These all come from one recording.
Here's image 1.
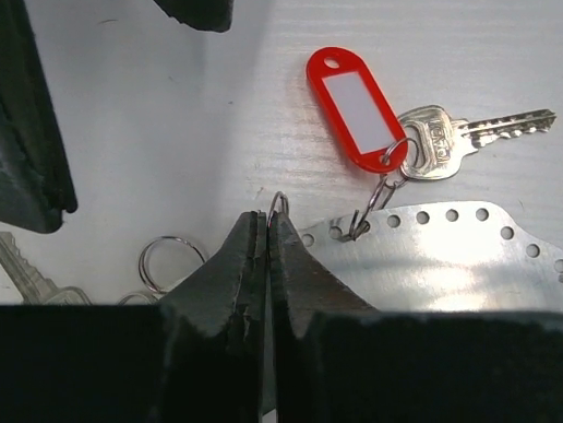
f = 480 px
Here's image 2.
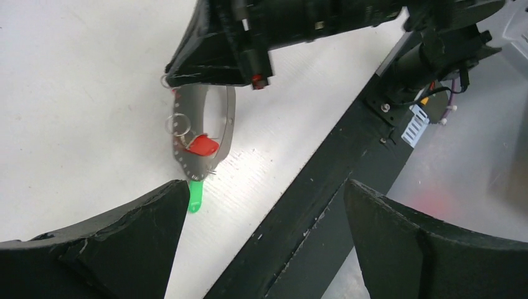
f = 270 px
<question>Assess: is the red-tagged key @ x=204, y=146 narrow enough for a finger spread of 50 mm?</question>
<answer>Yes.</answer>
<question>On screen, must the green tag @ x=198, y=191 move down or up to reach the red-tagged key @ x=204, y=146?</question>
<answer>Up.</answer>
